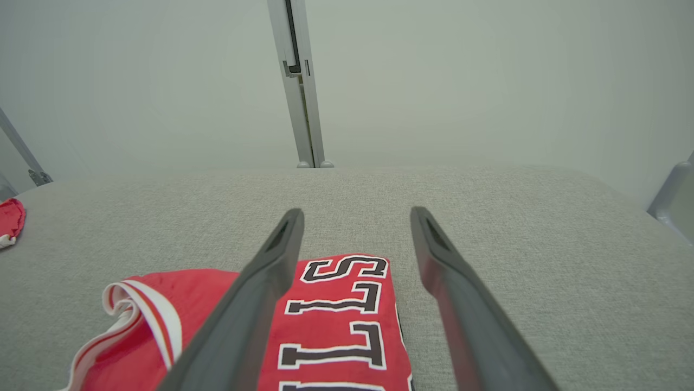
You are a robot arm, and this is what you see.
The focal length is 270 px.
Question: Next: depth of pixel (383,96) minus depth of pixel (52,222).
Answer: 29.4 cm.

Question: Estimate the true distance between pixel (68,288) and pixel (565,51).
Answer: 90.6 cm.

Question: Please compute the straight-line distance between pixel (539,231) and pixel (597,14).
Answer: 55.8 cm.

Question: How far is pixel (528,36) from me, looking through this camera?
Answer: 54.9 cm.

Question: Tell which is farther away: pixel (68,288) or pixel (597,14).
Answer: Pixel (597,14).

